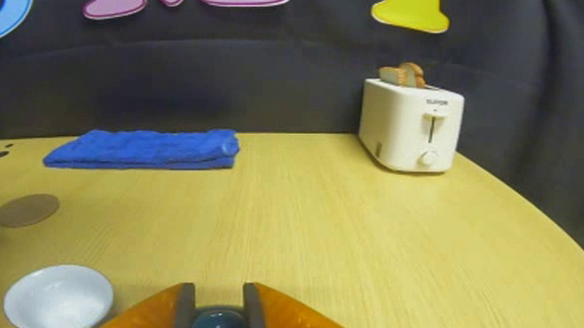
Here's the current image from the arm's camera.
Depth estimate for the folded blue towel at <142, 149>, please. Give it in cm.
Approximately 54.9 centimeters
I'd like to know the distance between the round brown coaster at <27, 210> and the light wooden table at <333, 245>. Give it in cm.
Approximately 41.5 centimeters
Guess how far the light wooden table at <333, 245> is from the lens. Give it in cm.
Approximately 33.3 centimeters
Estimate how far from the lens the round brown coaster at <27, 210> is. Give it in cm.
Approximately 34.0 centimeters
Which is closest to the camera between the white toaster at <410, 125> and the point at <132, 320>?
The point at <132, 320>
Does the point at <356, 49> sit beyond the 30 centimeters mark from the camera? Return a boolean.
True
